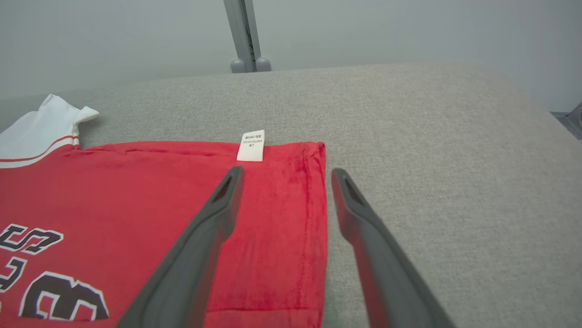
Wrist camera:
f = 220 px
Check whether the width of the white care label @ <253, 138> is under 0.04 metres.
yes

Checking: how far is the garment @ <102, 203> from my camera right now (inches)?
approximately 7.5 inches

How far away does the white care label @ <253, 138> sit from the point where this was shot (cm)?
approximately 21.8 centimetres

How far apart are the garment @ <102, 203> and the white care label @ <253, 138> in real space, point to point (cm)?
approximately 14.6 centimetres

